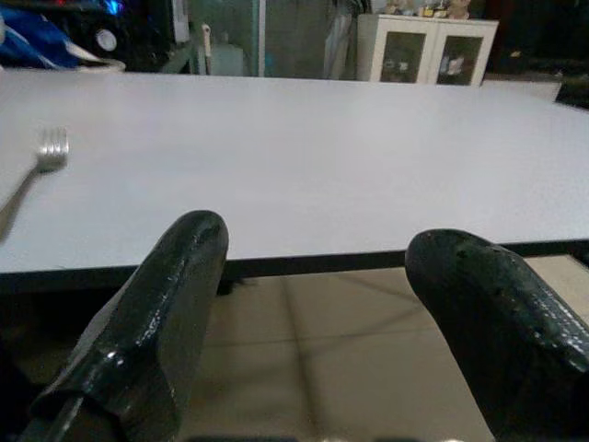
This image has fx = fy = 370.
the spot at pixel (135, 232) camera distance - 27 cm.
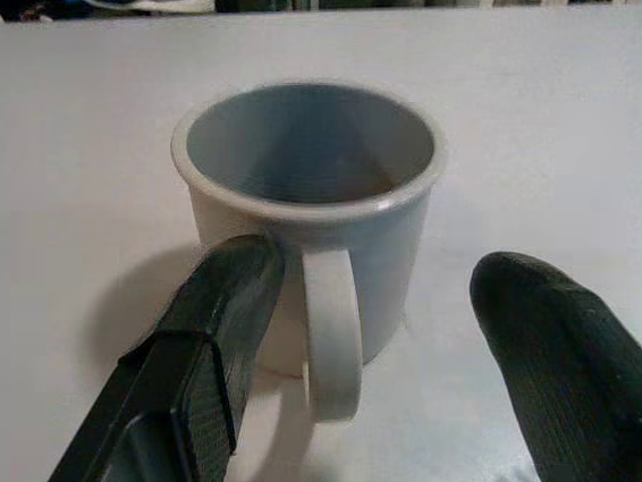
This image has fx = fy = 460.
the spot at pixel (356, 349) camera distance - 11 cm.
